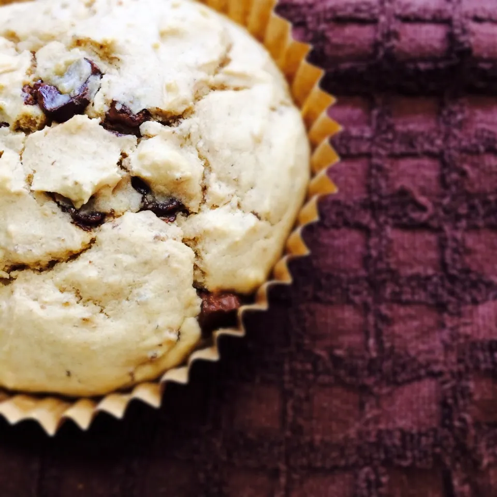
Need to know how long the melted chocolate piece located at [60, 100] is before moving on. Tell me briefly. Estimated 1.3 centimeters.
